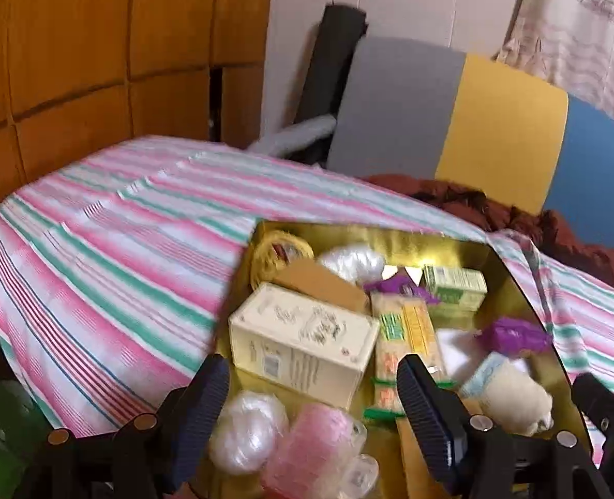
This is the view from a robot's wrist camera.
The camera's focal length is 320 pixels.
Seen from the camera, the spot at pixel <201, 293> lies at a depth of 12 in.
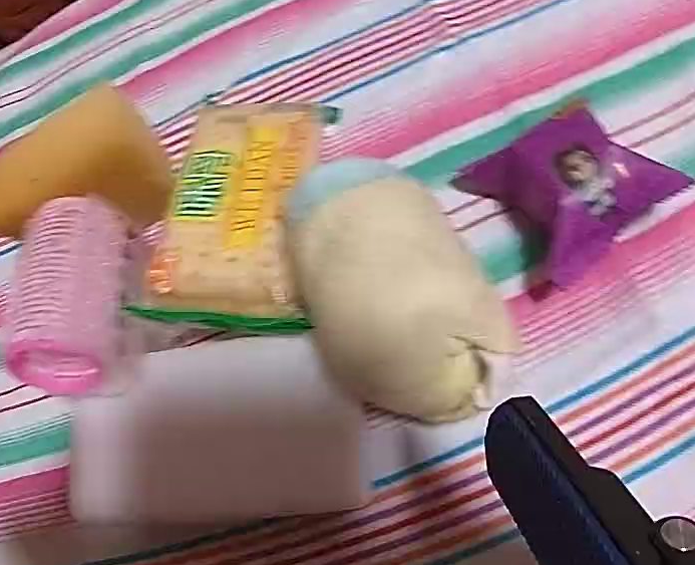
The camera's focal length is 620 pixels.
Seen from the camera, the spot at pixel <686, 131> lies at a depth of 8 in.
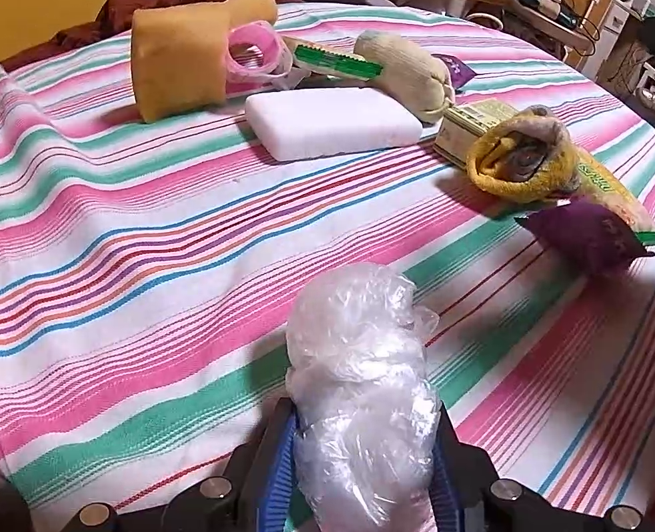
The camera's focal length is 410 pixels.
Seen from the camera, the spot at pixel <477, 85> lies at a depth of 14 in.
